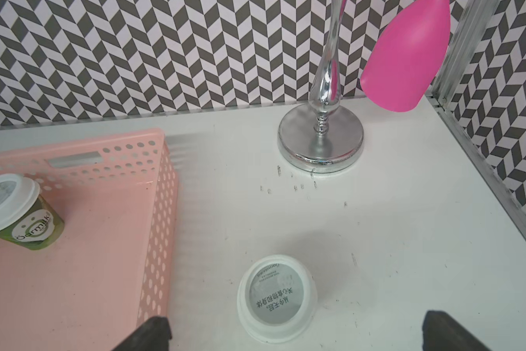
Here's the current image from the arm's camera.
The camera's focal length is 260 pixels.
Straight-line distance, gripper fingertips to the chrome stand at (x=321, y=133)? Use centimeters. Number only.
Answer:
36.4
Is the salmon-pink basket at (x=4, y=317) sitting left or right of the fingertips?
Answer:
left
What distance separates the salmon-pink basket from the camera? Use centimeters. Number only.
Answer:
29.0
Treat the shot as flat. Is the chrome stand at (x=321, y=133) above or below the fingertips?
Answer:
above
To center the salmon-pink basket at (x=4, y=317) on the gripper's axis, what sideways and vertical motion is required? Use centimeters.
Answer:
31.1 left; 17.5 down
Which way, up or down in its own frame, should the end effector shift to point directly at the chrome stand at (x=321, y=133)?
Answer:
down
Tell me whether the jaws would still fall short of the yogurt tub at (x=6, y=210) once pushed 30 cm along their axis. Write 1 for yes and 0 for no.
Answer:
0
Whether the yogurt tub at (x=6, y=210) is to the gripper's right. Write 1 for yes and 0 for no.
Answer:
0
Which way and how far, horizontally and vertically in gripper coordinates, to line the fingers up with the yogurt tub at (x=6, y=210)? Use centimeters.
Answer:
30.5 left; 7.5 down
